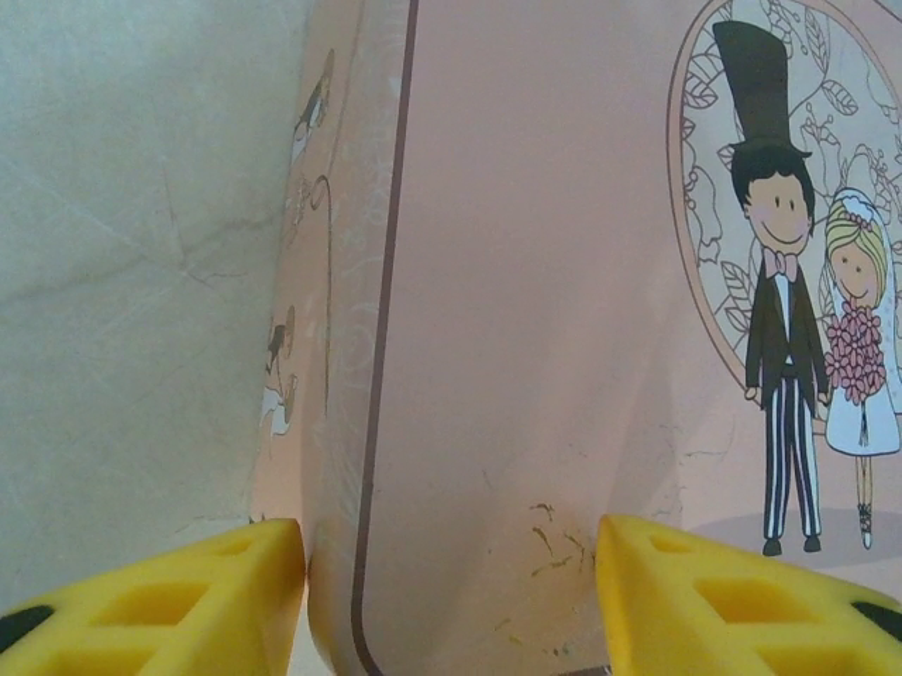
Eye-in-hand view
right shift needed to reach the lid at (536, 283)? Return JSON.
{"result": true}
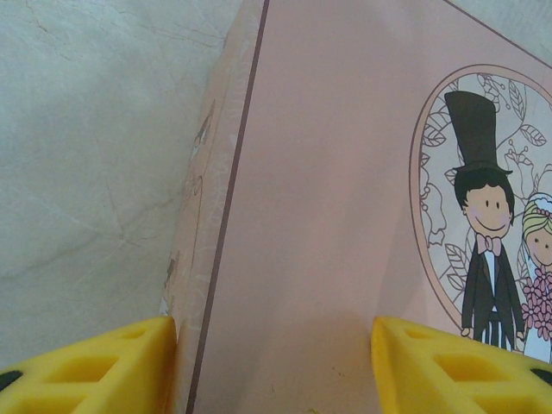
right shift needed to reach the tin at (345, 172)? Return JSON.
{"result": true}
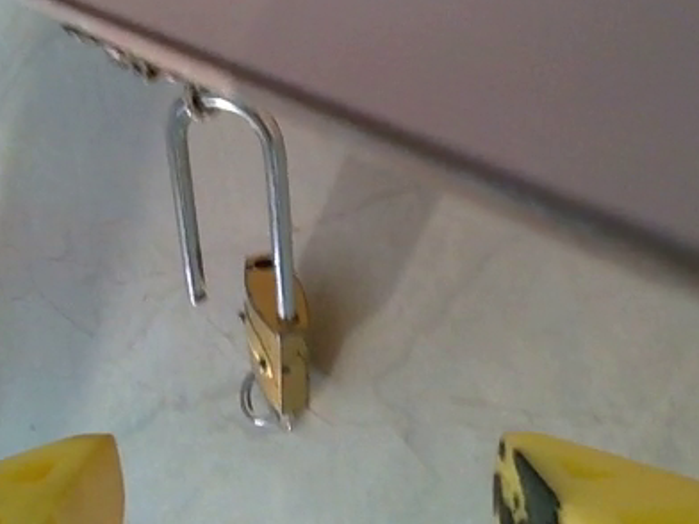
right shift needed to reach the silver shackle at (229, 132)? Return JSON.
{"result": false}
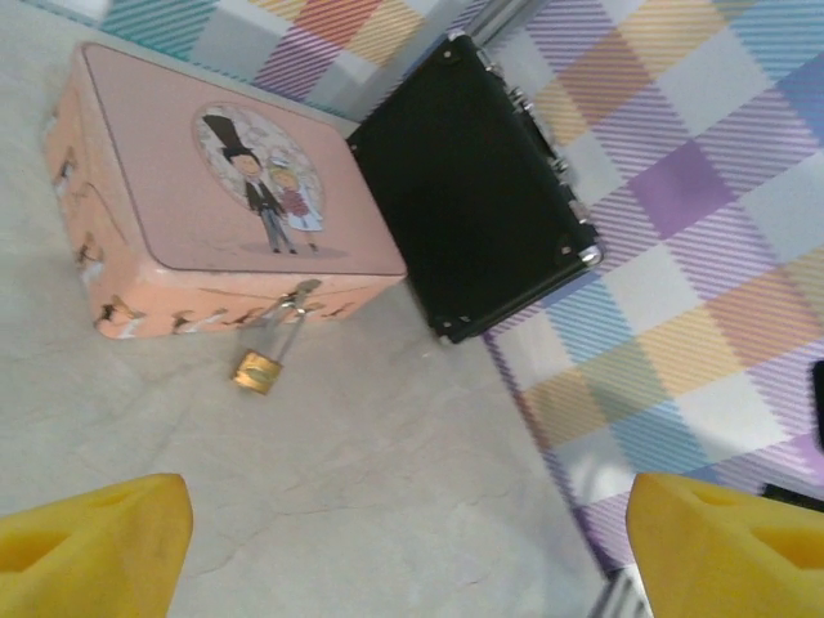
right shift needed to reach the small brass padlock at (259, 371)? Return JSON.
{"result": false}
